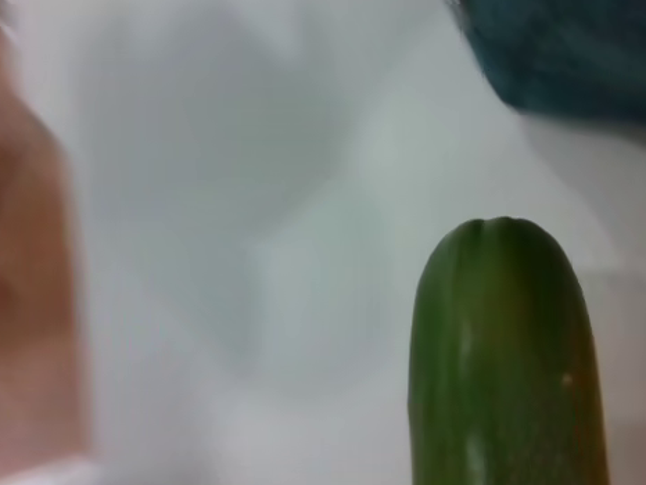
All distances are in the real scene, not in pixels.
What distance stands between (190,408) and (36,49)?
18.1cm

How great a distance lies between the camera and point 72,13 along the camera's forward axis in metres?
0.367

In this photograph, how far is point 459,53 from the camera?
0.291 metres

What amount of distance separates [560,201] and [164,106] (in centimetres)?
16.1

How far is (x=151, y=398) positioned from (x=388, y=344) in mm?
92

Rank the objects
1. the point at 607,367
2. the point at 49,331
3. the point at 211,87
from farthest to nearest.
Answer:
the point at 49,331 → the point at 211,87 → the point at 607,367

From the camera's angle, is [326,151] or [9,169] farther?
[9,169]

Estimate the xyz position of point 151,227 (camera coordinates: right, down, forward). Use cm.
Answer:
(-6.6, -0.6, 32.5)

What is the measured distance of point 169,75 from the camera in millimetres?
339

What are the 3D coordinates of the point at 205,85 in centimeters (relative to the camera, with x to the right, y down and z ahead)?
(-4.6, -6.2, 33.0)

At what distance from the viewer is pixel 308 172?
0.303m

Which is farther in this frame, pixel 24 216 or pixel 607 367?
pixel 24 216

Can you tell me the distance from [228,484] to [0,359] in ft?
3.758

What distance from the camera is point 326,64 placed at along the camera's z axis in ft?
1.019

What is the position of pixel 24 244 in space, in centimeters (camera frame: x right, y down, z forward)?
(-48.8, 0.3, 137.5)

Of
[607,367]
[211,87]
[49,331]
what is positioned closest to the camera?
[607,367]

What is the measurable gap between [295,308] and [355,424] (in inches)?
1.78

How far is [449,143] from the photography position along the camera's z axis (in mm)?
284

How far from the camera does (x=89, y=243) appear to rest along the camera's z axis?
13.22 inches

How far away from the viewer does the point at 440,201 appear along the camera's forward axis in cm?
28.0

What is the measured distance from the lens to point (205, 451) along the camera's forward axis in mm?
292

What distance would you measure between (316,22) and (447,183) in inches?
3.33

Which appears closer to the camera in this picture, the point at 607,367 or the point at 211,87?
the point at 607,367
